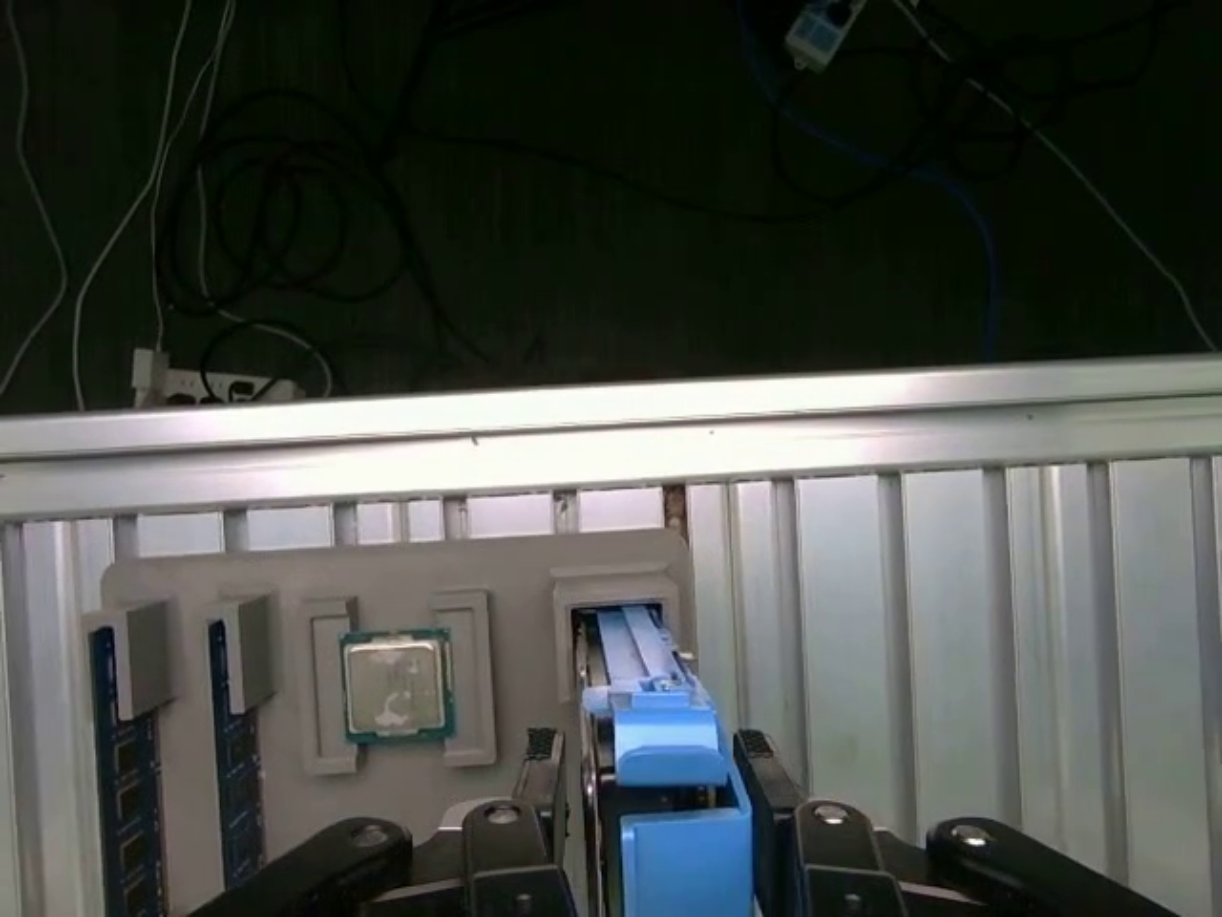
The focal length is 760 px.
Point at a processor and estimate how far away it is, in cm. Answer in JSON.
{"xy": [394, 686], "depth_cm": 25.5}
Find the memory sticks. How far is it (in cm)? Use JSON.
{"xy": [119, 765], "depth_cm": 24.3}
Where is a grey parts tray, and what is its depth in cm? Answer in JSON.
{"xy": [249, 572], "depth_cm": 26.5}
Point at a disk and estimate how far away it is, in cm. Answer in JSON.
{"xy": [642, 660], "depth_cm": 17.4}
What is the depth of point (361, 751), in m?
0.264
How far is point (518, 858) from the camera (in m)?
0.097
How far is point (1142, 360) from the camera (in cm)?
28.0
